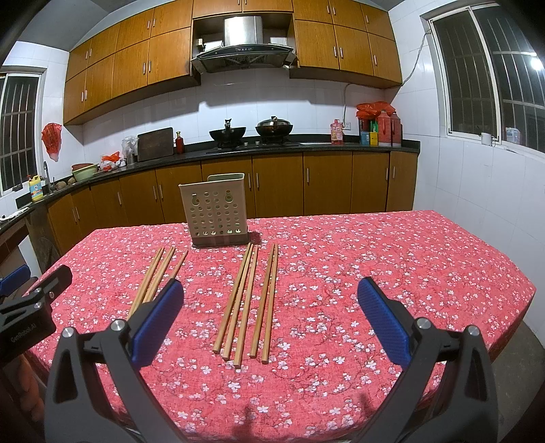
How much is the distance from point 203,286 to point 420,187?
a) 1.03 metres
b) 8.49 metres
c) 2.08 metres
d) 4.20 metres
c) 2.08 metres
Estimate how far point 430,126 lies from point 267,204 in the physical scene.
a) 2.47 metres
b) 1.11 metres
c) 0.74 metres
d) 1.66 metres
d) 1.66 metres
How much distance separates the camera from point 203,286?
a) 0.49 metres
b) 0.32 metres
b) 0.32 metres
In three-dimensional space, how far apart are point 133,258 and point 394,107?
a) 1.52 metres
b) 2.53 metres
b) 2.53 metres
